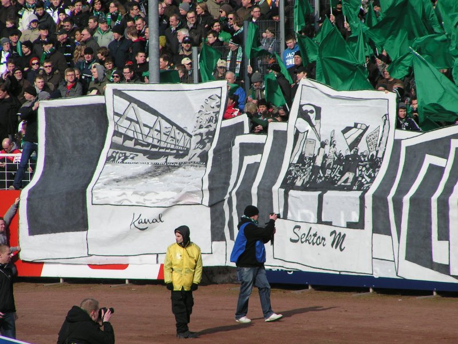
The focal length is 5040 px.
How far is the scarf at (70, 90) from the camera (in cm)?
9130.0
